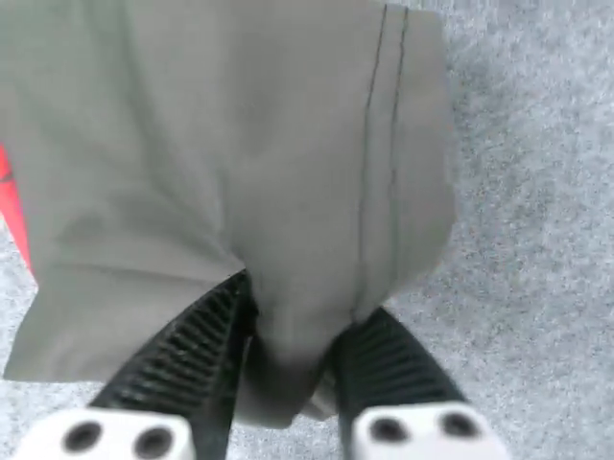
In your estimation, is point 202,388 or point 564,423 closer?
point 202,388

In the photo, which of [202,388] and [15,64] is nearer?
[202,388]

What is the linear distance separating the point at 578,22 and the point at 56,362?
273 millimetres

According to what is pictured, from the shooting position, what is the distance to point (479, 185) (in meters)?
0.209

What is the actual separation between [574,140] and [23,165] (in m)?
0.239

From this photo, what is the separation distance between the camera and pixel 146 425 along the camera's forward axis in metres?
0.074

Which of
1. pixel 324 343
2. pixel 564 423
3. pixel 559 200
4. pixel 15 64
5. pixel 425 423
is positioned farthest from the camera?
pixel 564 423

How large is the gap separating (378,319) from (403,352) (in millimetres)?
14

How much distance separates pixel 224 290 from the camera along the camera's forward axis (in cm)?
11.9

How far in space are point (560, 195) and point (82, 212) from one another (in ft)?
0.703

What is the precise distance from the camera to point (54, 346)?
19.2 cm

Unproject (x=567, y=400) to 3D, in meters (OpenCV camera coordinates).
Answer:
(0.147, 0.097, 0.241)

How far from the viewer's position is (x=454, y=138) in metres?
0.203

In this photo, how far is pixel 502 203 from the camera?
21.1 centimetres

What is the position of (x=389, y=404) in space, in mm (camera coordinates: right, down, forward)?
(17, 34, 84)

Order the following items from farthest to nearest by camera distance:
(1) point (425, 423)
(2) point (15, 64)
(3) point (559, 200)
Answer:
1. (3) point (559, 200)
2. (2) point (15, 64)
3. (1) point (425, 423)

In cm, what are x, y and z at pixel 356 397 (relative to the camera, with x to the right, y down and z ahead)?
(1.1, 3.4, 8.7)

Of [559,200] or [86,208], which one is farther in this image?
[559,200]

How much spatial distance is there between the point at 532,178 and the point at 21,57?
0.226m

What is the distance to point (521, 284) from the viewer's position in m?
0.221

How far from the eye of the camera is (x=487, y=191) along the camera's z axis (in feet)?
0.687

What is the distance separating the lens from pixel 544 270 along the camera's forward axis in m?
0.218

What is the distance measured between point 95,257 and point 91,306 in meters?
0.022
